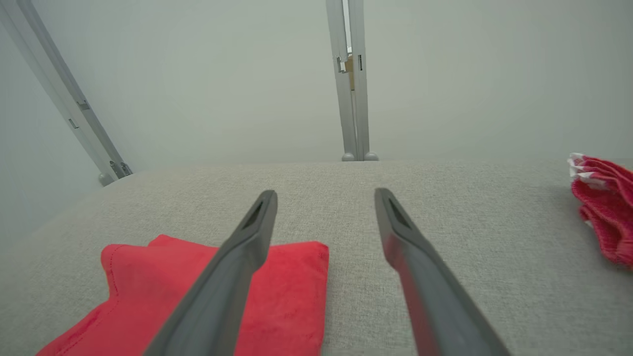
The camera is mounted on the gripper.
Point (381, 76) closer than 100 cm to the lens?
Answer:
yes
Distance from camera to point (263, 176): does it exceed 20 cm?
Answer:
yes
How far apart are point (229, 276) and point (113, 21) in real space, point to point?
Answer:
approximately 99.0 cm
